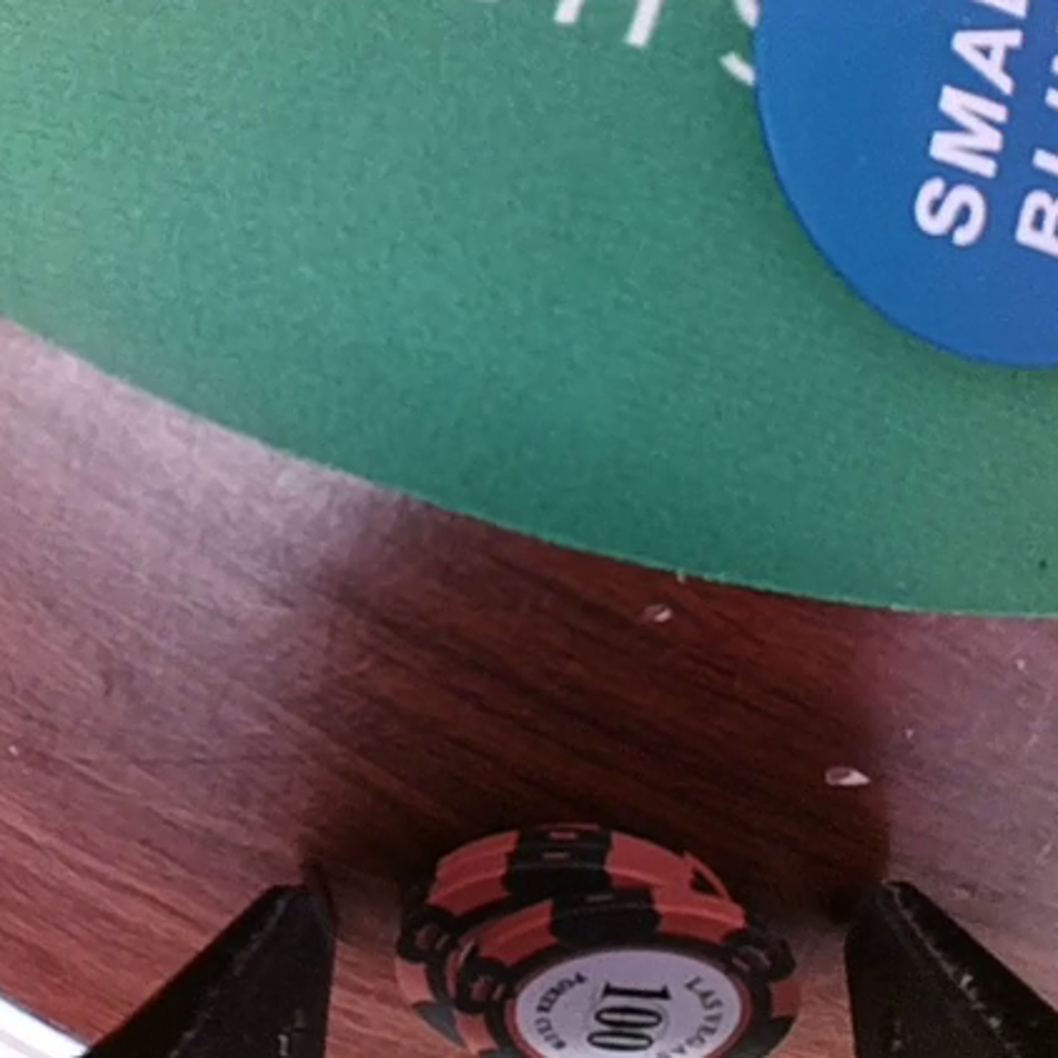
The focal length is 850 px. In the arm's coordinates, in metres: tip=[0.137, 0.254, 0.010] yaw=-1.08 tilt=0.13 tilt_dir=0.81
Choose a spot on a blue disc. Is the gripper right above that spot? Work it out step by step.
Blue disc: at (1001, 83)
Where the gripper would land: (590, 940)
Error right in the image ≈ 0.036 m
Error up in the image ≈ 0.092 m
Image right, in the arm's axes = (cos(yaw), sin(yaw)) = (cos(-1.08), sin(-1.08)) = (0.471, -0.882)
Image up, in the arm's axes = (-sin(yaw), cos(yaw)) = (0.882, 0.471)
Move = error right × image right + error up × image up = 0.036 × (0.471, -0.882) + 0.092 × (0.882, 0.471) = (0.098, 0.012) m
Target = tip + move = (0.137, 0.254) + (0.098, 0.012) = (0.235, 0.266) m
Distance to move = √(0.098² + 0.012²) = 0.099 m
Lined up (within 0.02 m)? 0.099 ≥ 0.02, so no
